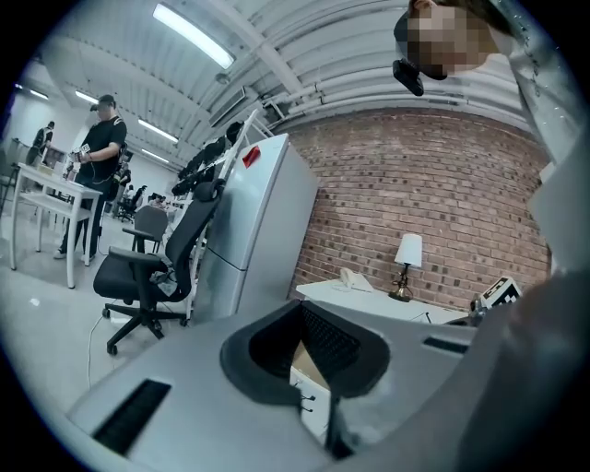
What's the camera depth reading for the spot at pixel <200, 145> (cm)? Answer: 311.3 centimetres.
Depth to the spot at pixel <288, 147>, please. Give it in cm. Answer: 77.6 centimetres.
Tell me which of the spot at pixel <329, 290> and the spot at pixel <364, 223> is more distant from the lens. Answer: The spot at pixel <364, 223>.
